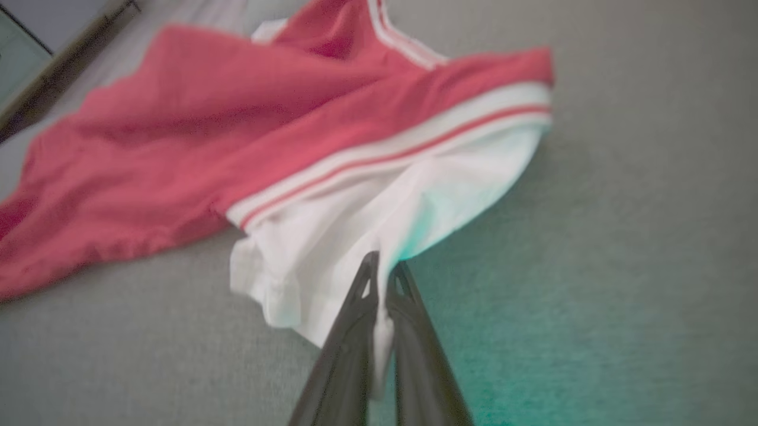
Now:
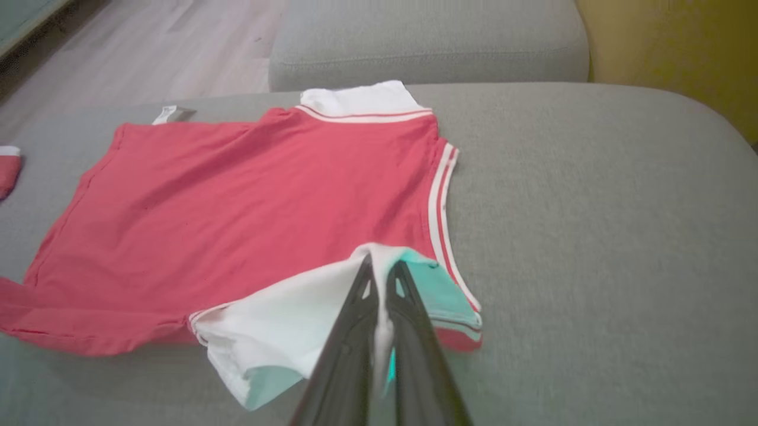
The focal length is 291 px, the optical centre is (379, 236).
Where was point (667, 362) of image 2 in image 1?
out of view
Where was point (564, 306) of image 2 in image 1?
[686, 123]
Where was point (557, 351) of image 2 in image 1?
[702, 180]
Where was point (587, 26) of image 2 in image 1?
out of view
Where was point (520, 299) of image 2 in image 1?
[617, 128]
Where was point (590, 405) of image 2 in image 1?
out of view
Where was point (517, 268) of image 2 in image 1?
[597, 95]
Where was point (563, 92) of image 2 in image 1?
out of view
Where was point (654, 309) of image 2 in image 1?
out of view
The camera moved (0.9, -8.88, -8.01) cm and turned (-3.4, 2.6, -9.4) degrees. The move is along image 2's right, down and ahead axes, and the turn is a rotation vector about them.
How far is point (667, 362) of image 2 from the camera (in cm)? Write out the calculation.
Match in image 1: out of view, so can't triangulate
Estimated depth ≈ 19.0 cm
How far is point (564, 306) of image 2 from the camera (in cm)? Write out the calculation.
Match in image 1: (686, 123)
Lens distortion: too large to triangulate
Estimated depth ≈ 21.3 cm
